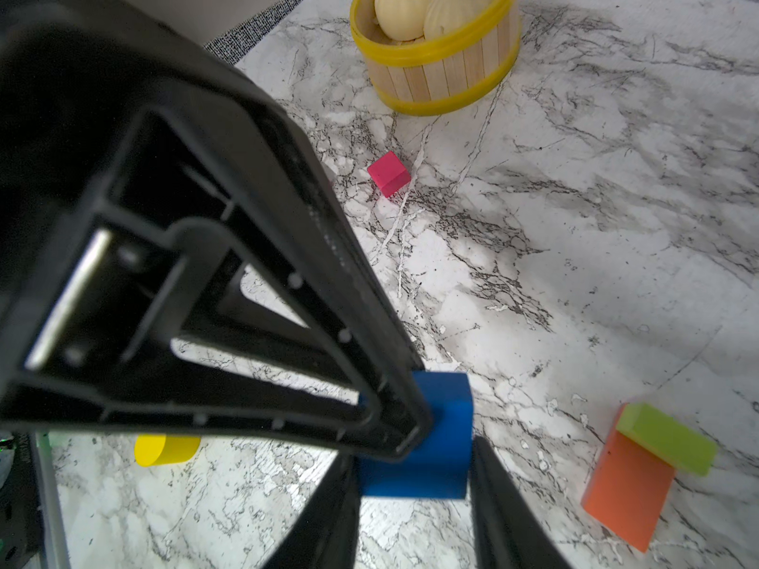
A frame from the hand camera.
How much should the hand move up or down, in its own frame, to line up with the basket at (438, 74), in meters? up by 0.109
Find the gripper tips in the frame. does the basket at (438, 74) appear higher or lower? higher
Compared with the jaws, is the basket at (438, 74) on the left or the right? right
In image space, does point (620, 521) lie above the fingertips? no
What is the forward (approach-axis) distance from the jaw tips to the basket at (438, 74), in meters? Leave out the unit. 0.268
